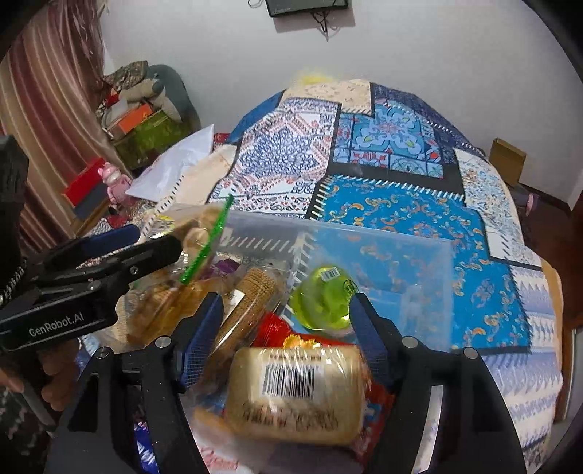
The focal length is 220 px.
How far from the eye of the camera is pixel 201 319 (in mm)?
90

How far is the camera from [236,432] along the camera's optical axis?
89 millimetres

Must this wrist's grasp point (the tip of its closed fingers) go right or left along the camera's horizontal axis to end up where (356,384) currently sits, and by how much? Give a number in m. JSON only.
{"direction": "right", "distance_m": 0.035}

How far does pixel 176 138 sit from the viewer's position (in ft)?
4.316

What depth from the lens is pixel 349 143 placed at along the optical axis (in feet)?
1.143

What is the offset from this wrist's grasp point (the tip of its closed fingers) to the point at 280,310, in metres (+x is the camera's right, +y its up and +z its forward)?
(-0.005, -0.024, 0.063)

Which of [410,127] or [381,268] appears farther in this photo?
[410,127]

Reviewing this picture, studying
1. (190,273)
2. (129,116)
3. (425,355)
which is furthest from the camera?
(129,116)

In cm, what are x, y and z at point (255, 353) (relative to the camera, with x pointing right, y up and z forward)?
(-1.7, -6.4, 11.8)

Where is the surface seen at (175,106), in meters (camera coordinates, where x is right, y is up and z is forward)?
(-0.725, 0.900, 1.173)

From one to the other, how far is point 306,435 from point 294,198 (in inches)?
9.63

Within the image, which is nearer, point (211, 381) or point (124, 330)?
point (211, 381)

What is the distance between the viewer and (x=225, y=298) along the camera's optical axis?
0.170 meters

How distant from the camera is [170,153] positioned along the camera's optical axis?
807mm

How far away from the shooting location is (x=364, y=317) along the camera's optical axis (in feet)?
0.302

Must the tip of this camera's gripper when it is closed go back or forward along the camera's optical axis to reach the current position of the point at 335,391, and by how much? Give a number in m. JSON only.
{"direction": "back", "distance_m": 0.037}

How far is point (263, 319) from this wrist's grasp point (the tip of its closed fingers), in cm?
5.4

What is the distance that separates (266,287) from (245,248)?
0.266 ft

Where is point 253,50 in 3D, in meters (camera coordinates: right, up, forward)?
(-0.179, 1.079, 0.920)

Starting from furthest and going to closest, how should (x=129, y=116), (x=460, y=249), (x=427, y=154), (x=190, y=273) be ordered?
(x=129, y=116) > (x=427, y=154) > (x=460, y=249) > (x=190, y=273)

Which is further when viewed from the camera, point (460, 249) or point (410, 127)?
point (410, 127)

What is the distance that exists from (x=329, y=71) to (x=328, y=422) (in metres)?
1.318

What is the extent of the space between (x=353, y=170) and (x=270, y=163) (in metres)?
0.142

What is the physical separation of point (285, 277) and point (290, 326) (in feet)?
0.151

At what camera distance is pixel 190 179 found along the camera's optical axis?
15.09 inches

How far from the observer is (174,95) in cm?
114.2

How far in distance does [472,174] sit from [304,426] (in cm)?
42.1
